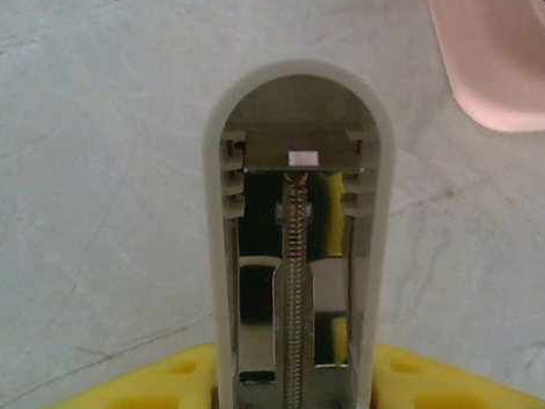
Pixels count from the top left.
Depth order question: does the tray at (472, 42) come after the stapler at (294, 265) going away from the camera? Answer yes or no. Yes
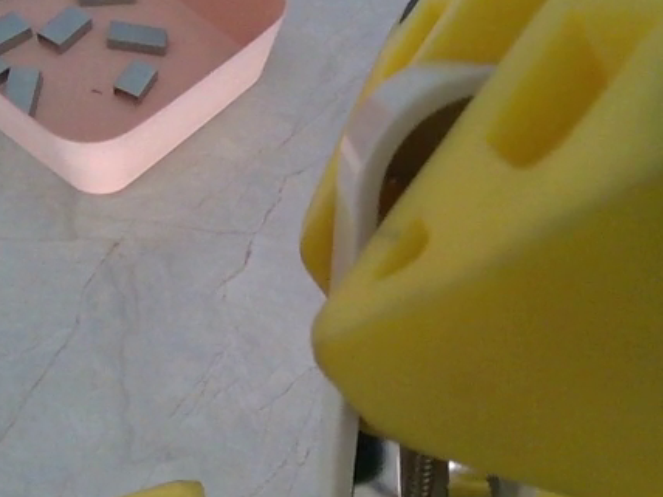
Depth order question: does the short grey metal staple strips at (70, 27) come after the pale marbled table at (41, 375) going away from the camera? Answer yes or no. Yes
